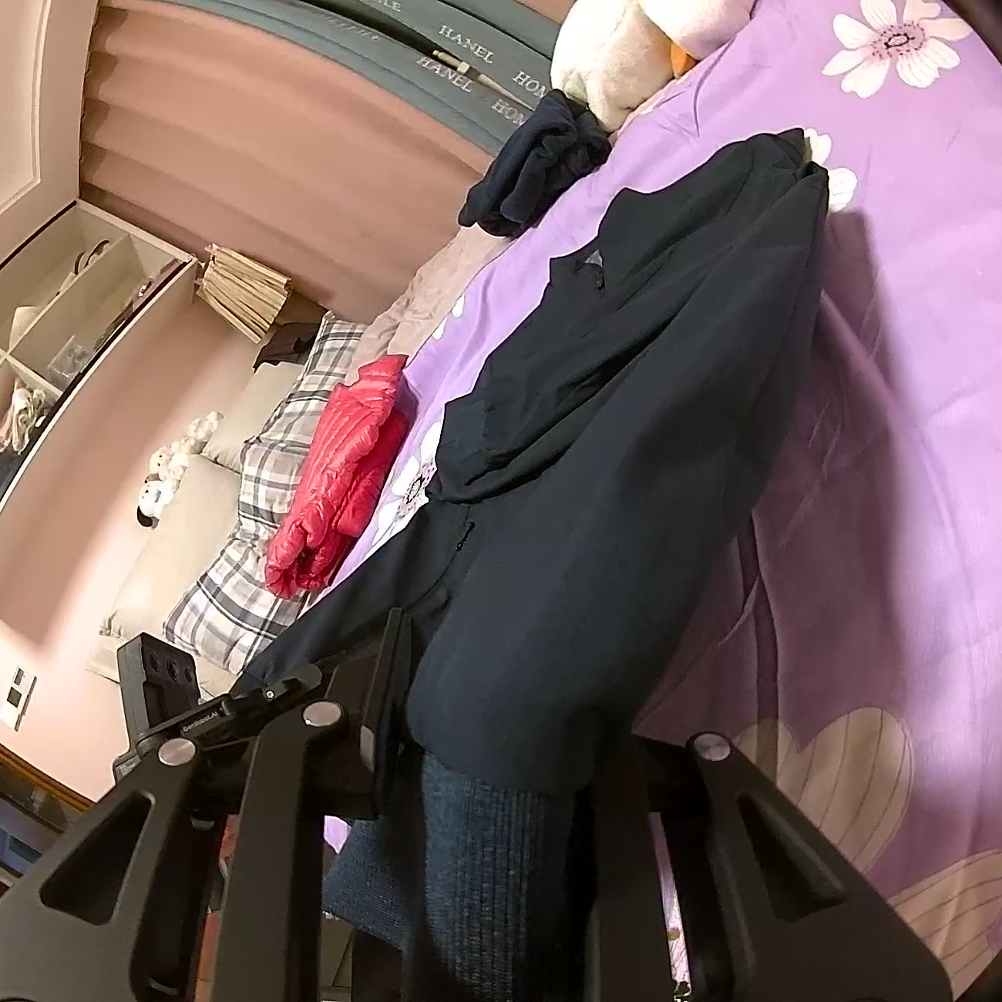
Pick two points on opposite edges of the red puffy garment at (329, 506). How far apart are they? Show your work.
Actual size ≈ 58.3 cm
Edge pixels: (292, 596), (392, 355)
Size in pixels = √((392 - 292)² + (596 - 355)²) = 261 px
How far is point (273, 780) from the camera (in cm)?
6.2
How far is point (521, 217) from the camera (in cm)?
65.9
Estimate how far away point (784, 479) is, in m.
0.172
